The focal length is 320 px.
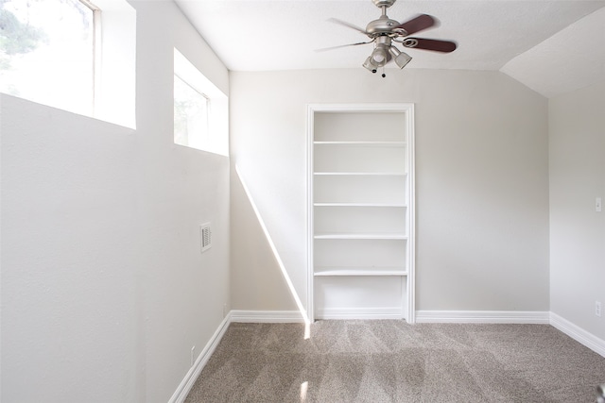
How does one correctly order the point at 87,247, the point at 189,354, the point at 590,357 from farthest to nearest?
the point at 590,357, the point at 189,354, the point at 87,247

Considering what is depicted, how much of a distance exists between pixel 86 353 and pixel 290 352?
1.78 metres

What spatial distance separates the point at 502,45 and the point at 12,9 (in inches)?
123

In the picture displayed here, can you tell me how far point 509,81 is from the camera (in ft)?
10.5

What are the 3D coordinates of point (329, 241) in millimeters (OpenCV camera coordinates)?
(290, 428, 3420)

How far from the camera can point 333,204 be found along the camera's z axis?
10.3 ft

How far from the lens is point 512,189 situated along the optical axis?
3.23 meters

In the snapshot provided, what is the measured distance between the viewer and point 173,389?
194 centimetres

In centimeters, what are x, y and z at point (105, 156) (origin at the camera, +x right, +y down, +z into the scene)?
(-81, -19, 130)

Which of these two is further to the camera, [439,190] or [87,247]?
[439,190]

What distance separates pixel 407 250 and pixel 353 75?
73.7 inches

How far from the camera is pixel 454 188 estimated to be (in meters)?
3.25

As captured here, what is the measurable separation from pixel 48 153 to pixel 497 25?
2827 mm

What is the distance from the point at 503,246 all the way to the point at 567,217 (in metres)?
0.60

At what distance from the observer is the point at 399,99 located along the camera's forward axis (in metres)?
3.22

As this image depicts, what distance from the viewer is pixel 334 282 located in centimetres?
338

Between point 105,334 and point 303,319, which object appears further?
point 303,319

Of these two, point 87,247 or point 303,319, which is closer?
point 87,247

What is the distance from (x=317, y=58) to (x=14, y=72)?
2.37 m

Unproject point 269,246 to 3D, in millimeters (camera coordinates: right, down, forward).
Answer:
(-340, 473, 3309)

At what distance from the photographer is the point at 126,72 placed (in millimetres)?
1532

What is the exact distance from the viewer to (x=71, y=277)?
112cm

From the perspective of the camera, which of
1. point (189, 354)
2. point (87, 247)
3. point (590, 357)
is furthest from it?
point (590, 357)
